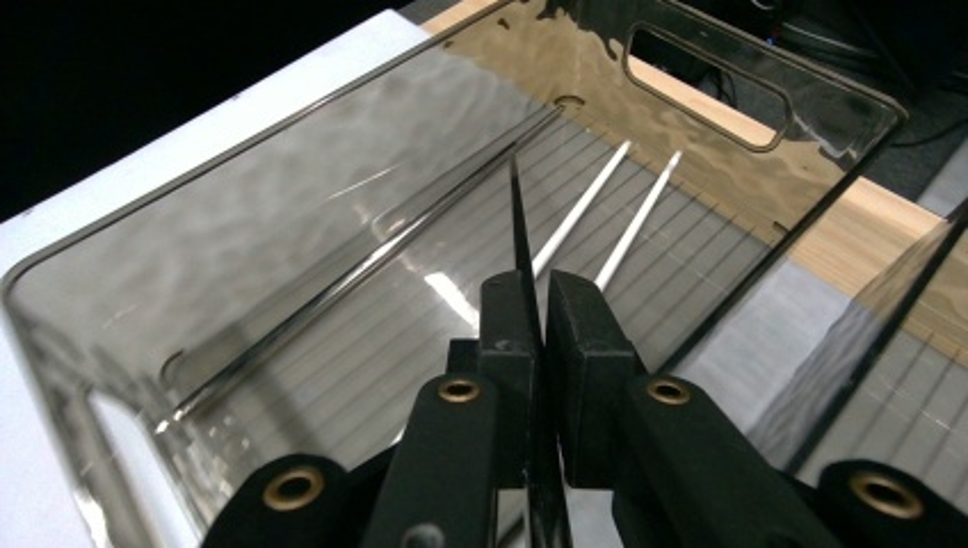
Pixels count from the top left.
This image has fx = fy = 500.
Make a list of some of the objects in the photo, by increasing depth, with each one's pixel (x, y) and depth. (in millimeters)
- white chopstick: [615, 259]; 227 mm
- clear plastic bin: [300, 286]; 229 mm
- white chopstick: [617, 158]; 258 mm

